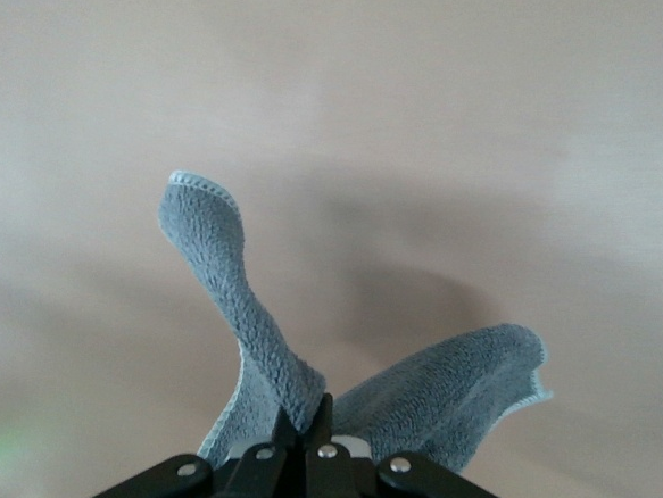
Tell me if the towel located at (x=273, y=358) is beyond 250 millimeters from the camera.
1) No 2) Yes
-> 1
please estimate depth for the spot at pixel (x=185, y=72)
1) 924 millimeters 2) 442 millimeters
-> 2
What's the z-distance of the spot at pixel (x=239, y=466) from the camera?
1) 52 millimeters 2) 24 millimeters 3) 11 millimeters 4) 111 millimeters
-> 4
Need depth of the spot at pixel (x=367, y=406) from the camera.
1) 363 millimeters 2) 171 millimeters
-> 2
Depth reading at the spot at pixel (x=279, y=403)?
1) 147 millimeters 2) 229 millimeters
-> 1
